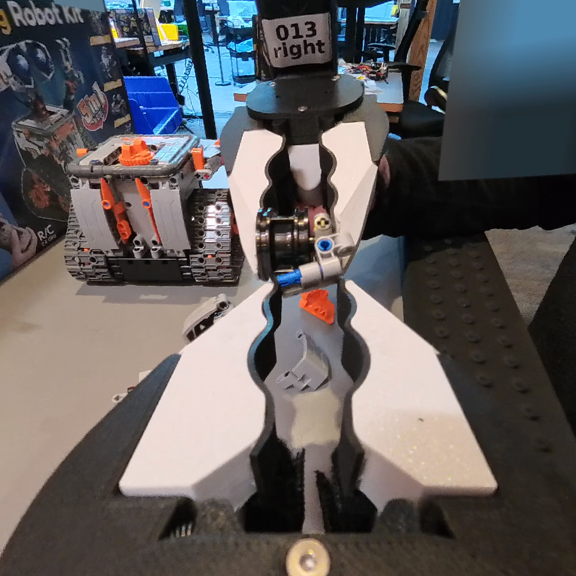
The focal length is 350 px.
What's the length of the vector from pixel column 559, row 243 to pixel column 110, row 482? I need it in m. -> Estimated: 2.401 m.
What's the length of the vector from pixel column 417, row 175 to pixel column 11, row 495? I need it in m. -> Estimated: 0.391 m.
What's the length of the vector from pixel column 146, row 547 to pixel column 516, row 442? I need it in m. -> Estimated: 0.069 m.
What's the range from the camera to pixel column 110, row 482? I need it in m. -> Close to 0.063 m.
